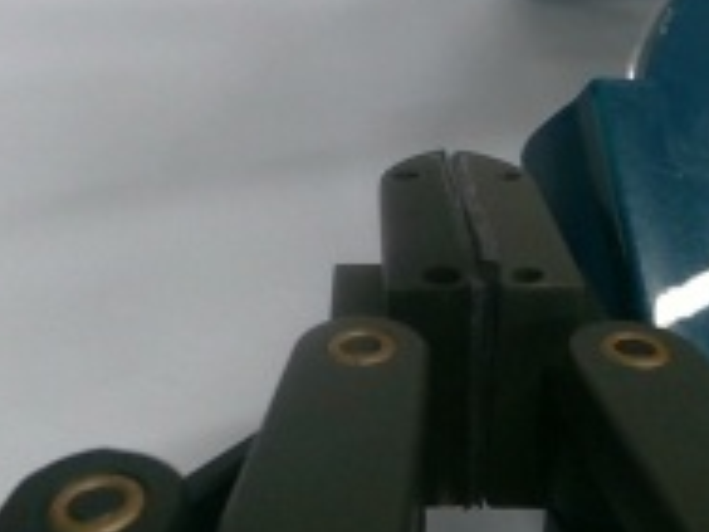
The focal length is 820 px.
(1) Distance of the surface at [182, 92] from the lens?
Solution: The surface at [182, 92] sits about 159 mm away.
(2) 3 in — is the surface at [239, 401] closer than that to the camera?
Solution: no
